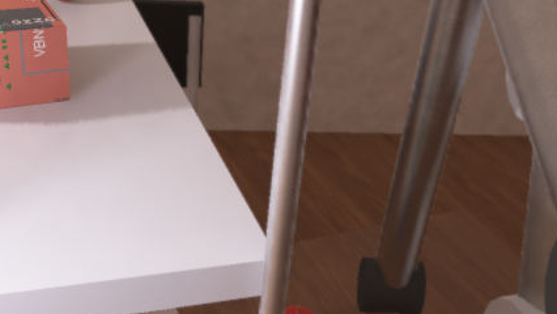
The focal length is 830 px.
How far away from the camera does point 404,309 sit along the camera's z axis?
2.799 ft

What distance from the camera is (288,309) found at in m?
0.915

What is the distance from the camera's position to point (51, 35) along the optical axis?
15.50 inches

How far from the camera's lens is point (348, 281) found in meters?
1.058

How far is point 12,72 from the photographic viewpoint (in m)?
0.393

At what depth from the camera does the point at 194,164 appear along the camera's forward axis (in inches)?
14.53

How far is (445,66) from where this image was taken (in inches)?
27.56

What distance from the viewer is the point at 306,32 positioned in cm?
26.4

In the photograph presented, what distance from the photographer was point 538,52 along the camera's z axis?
0.478 metres
